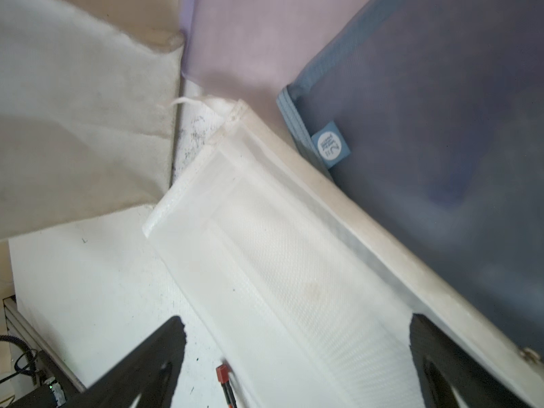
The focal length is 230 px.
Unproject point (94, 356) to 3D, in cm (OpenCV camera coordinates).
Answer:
(-26.0, 20.9, 36.5)

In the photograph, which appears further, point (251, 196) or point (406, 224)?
point (251, 196)

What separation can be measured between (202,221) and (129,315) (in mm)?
185

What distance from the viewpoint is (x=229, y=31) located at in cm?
16.4

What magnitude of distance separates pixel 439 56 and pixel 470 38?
1.3cm

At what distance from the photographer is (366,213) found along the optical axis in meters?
0.135

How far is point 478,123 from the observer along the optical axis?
102mm

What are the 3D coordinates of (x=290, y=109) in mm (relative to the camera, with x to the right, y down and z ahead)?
(13, -57, 147)

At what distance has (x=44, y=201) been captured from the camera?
162 millimetres

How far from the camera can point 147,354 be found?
7.9 centimetres

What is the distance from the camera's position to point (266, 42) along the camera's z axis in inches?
5.94

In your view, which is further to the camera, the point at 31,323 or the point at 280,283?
the point at 31,323

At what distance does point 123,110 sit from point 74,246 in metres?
0.263

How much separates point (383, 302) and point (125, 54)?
229 millimetres

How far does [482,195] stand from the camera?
10.5 centimetres

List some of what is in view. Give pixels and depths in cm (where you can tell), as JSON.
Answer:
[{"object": "blue-grey pouch", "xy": [455, 158], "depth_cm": 10.8}, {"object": "white mesh pencil pouch", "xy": [278, 265]}]

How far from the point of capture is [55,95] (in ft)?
0.506

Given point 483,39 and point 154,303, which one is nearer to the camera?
point 483,39
